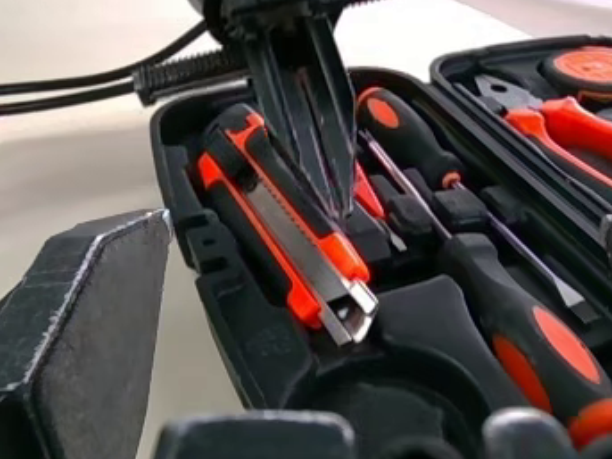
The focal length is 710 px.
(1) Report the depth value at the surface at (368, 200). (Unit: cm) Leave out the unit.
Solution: 28.8
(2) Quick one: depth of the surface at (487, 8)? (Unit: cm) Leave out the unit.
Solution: 50.9
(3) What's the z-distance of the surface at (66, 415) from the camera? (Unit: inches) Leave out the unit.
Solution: 2.6
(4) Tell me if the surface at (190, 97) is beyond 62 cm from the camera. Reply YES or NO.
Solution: NO
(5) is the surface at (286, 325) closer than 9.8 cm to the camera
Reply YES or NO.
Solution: NO
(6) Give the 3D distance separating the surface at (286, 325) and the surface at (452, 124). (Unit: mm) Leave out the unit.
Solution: 150
